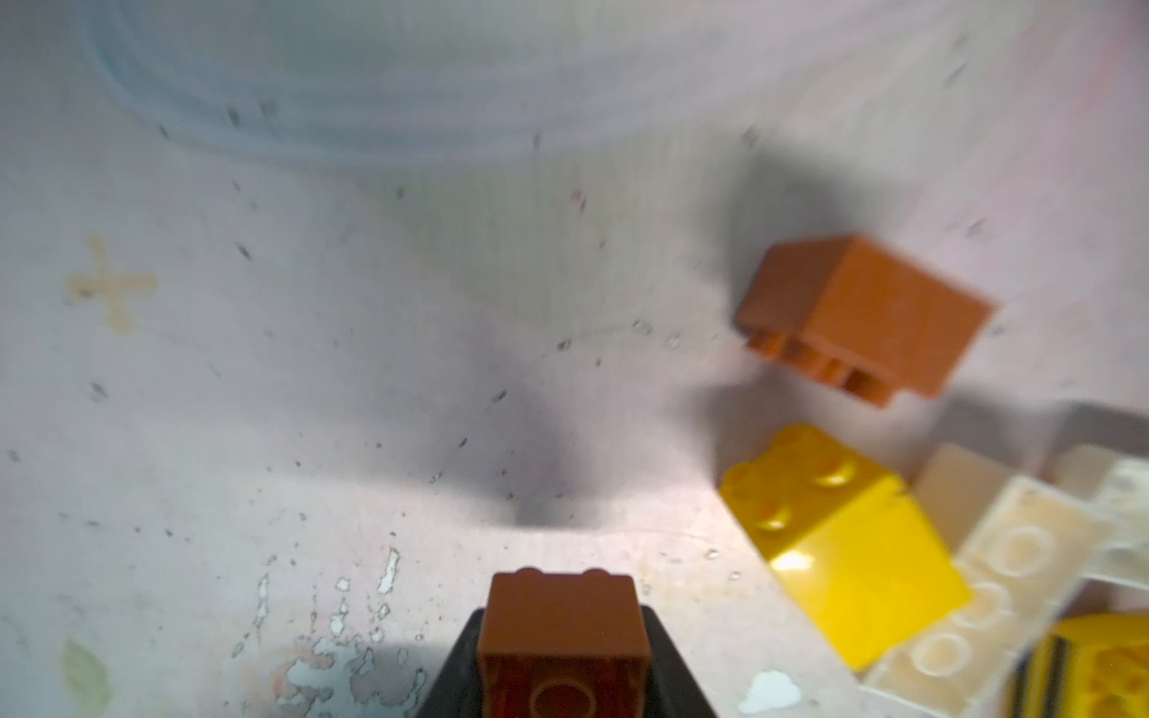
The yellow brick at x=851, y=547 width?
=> About 32mm
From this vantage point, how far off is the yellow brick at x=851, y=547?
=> About 89mm
